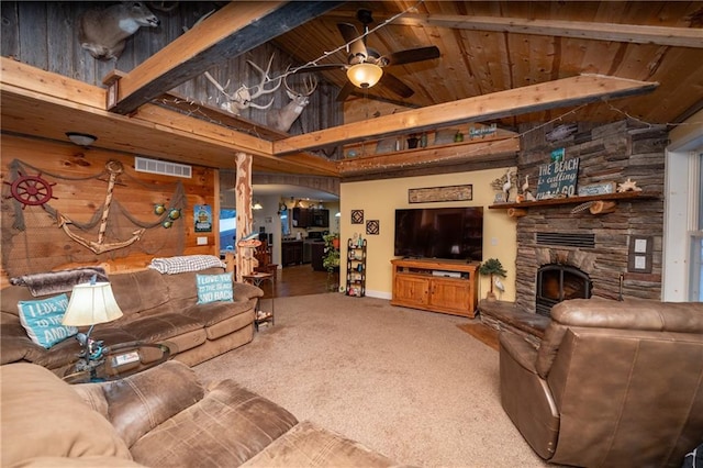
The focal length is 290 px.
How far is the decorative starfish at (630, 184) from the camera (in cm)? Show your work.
Edges: (616, 189), (641, 187)
Real size ~ 24.1 cm
Size in the image = sqrt((641 - 616)**2 + (189 - 187)**2) = 25 px
Distance from the camera = focal length * real size / size in the image = 290 * 24.1 / 25 = 279.6 cm
